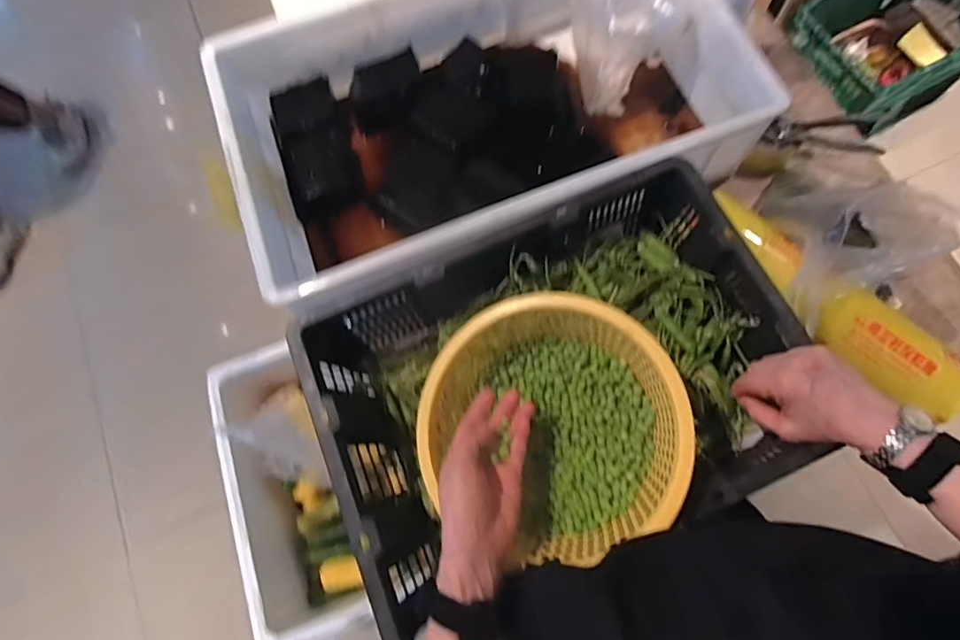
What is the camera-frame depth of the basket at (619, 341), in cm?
48.1
